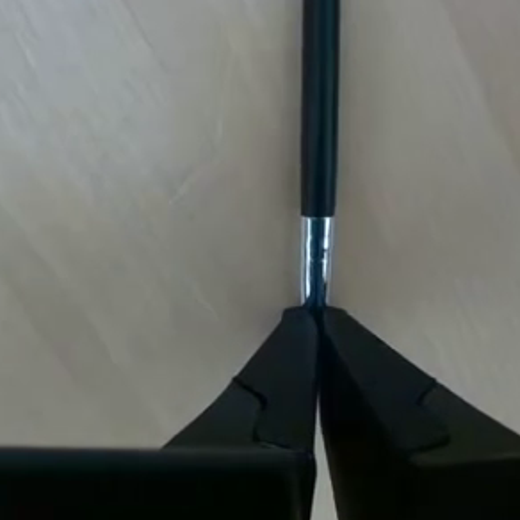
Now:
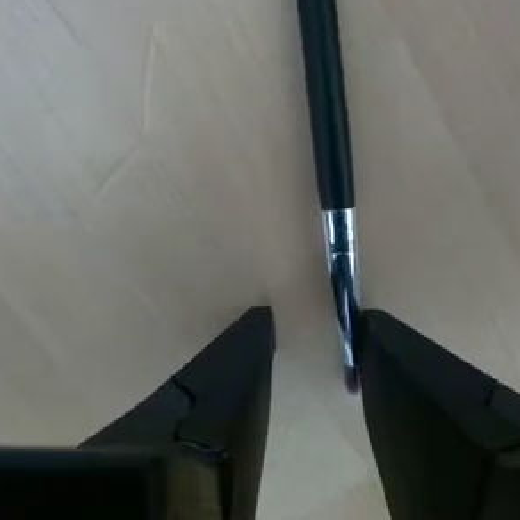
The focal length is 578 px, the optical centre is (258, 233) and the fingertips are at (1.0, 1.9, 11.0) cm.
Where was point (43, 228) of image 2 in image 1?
[113, 231]
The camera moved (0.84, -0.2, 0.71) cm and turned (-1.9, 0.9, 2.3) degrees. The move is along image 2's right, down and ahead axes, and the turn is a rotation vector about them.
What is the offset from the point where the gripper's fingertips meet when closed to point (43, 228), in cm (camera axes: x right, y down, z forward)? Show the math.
In image 1: (113, 231)
Lens distortion: small
Without the rotation = (113, 231) rotated by (1.9, -0.9, -2.3) degrees = (103, 218)
Parallax in x = 103 - 43 = 60 px
Pixels from centre = 103 - 258 = -155 px
Depth = (focal length * move right - pixels from centre * move ahead) / parallax = (578 * 0.84 - (-155) * 0.71) / 60 = (485.52 - (-110.05)) / 60 = 595.57 / 60 = 9.9 cm
Right of the camera = (x - centre x) * depth / focal length = (43 - 258) * 9.9 / 578 = -3.7 cm
Down from the camera = (y - centre y) * depth / focal length = (228 - 233) * 9.9 / 578 = -0.1 cm
From the fingertips = (right, down, depth) - fingertips = (-3.7, -0.1, 9.9) - (1.0, 1.9, 11.0) = (-4.7, -2.0, -1.1) cm
Between the fingers? no
